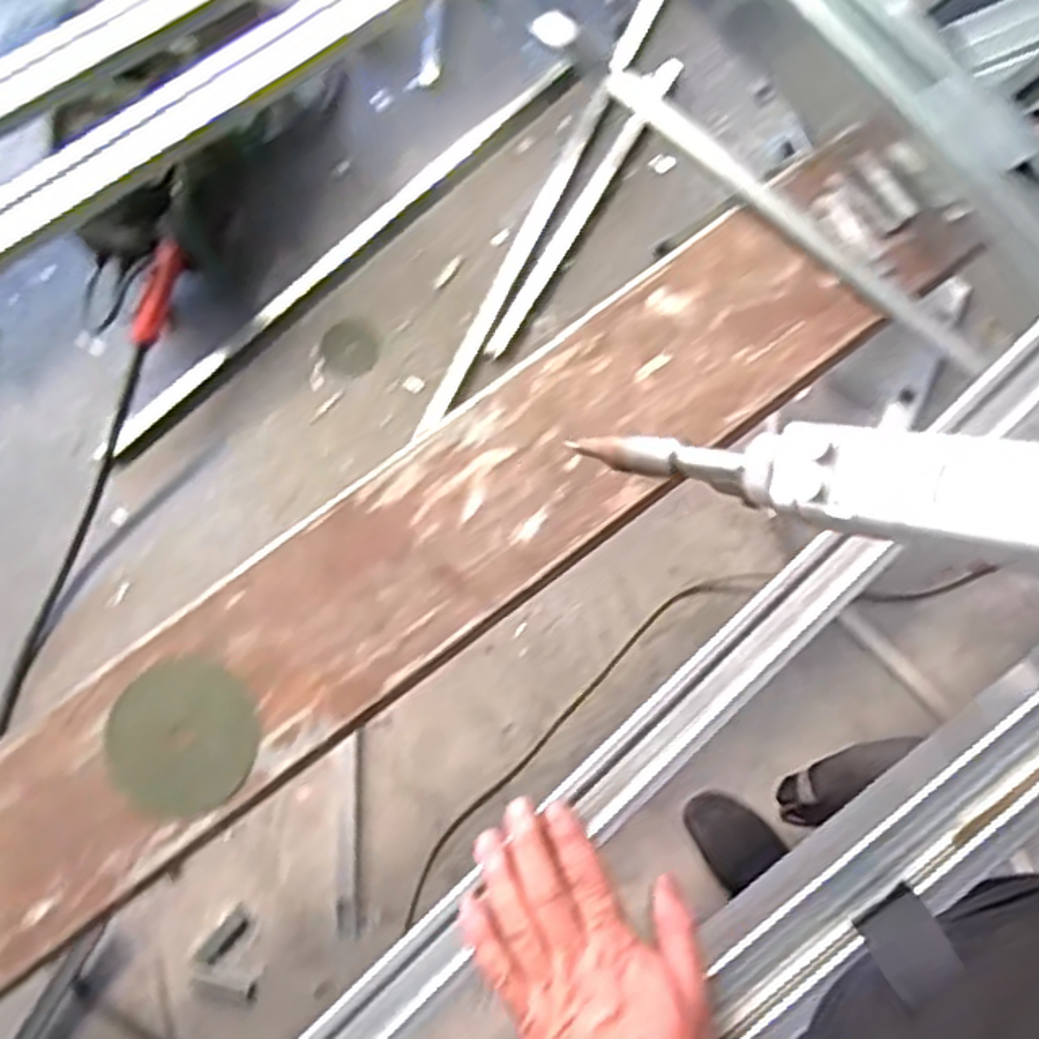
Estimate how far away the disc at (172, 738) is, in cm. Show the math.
Edges: (181, 656), (181, 820)
Physical size ≈ 12.0 cm
Apparent size = 820 - 656 = 164 px
Focal length ≈ 950 px
Distance = focal length * physical size / apparent size = 950 * 12.0 / 164 = 69.5 cm
